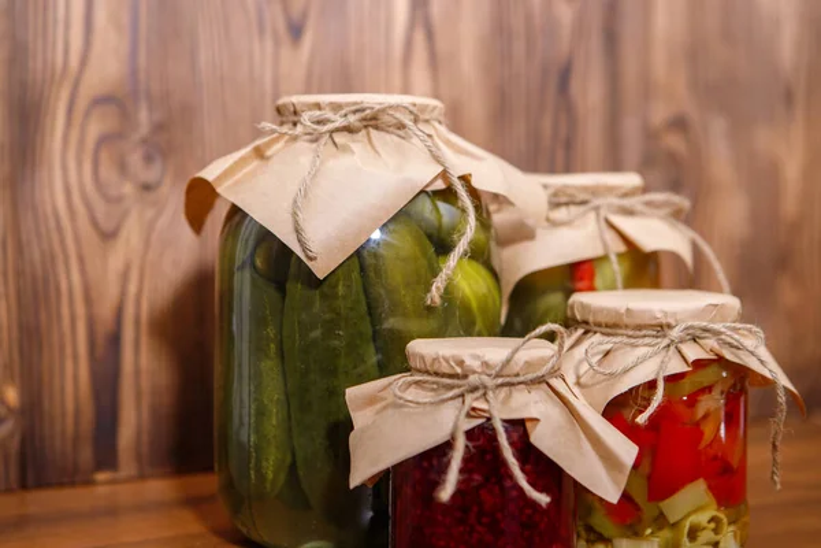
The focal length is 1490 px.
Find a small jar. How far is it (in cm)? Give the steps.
Pixel: (482, 497)
Edges: (393, 500), (572, 495)
Span in pixels = sqrt((572 - 393)**2 + (500 - 495)**2) = 179 px
True span ~ 8.6 cm
Depth = focal length * true span / span in pixels = 1490 * 8.6 / 179 = 71.6 cm
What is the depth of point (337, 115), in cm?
79.6
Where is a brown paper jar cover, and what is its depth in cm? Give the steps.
Pixel: (349, 177)
Edges: (188, 191), (535, 182)
Span in pixels = sqrt((535 - 188)**2 + (191 - 182)**2) = 347 px
True span ~ 18.5 cm
Depth = focal length * true span / span in pixels = 1490 * 18.5 / 347 = 79.4 cm
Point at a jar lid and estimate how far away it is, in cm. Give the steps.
Pixel: (652, 307)
Edges: (568, 308), (740, 307)
Span in pixels = sqrt((740 - 568)**2 + (308 - 307)**2) = 172 px
True span ~ 9.0 cm
Depth = focal length * true span / span in pixels = 1490 * 9.0 / 172 = 78.0 cm
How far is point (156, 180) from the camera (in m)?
0.952
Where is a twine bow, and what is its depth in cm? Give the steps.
Pixel: (382, 122)
Edges: (300, 114), (472, 237)
Span in pixels = sqrt((472 - 300)**2 + (237 - 114)**2) = 211 px
True span ~ 11.3 cm
Depth = focal length * true span / span in pixels = 1490 * 11.3 / 211 = 79.8 cm
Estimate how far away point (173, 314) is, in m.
0.960
